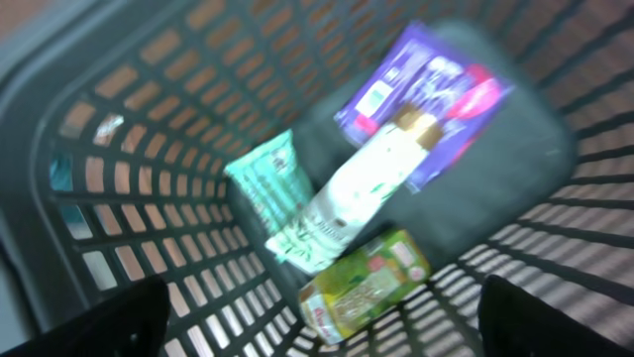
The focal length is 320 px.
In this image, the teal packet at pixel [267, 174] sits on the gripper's left.
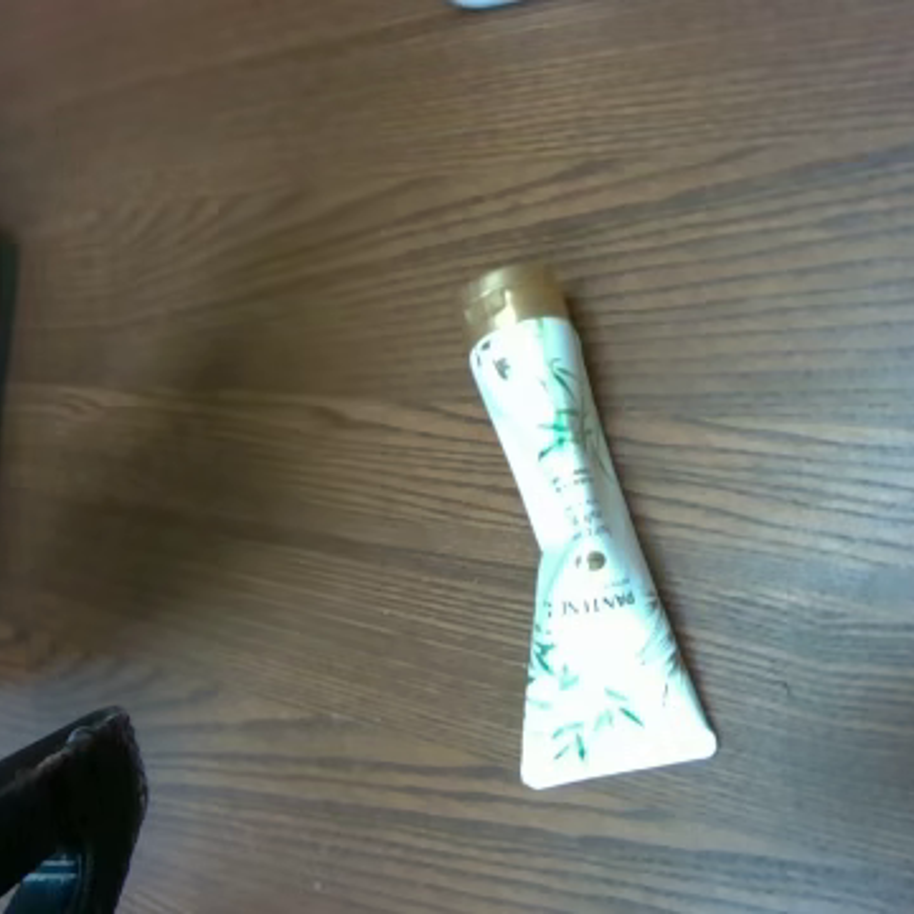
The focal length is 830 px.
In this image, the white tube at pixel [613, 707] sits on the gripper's right.
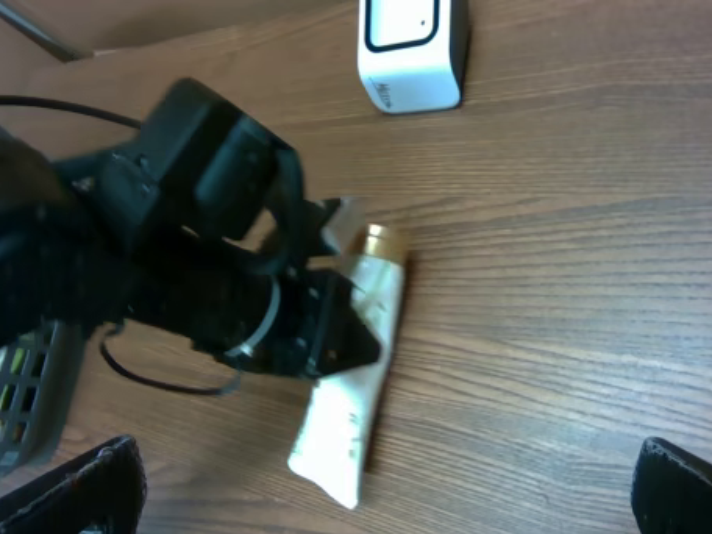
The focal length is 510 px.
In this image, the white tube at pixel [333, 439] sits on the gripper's left.
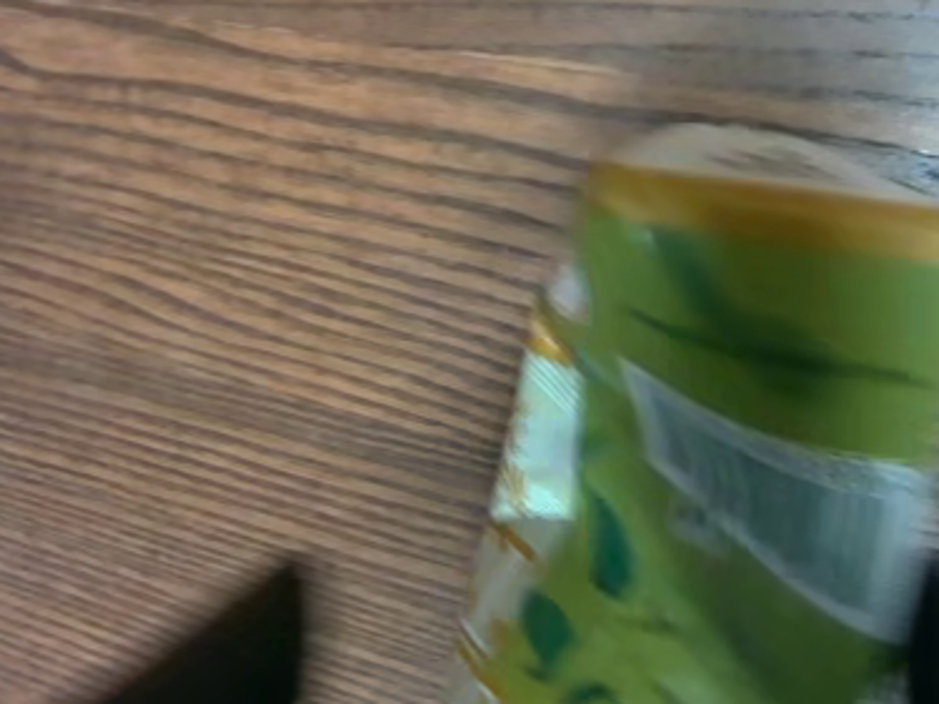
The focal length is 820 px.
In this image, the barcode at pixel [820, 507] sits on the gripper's right.
